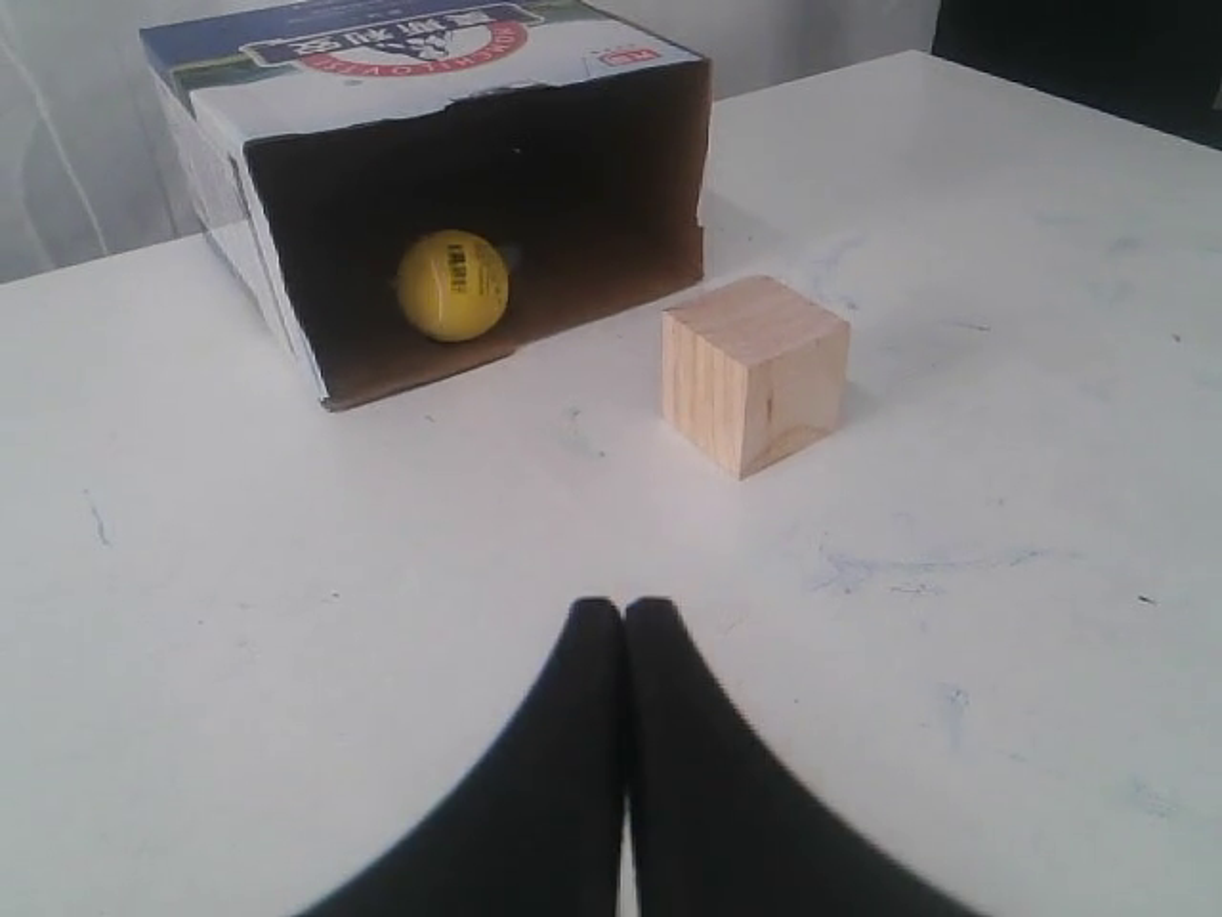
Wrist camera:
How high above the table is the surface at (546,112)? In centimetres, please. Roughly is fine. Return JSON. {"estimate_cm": 12}
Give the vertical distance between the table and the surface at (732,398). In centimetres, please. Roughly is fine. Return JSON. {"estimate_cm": 4}
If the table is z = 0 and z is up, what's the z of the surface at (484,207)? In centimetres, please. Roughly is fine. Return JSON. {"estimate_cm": 7}
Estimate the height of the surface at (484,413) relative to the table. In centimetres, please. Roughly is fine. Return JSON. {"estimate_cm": 0}
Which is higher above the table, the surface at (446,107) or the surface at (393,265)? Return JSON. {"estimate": "surface at (446,107)"}
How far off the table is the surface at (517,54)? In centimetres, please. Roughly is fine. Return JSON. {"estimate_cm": 14}
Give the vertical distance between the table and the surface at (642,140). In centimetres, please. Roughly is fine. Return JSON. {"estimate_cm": 9}
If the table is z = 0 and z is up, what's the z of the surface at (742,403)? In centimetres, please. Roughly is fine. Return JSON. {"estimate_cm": 4}
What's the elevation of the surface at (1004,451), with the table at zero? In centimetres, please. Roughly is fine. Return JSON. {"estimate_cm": 0}
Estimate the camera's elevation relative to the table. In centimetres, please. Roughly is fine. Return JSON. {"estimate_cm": 28}
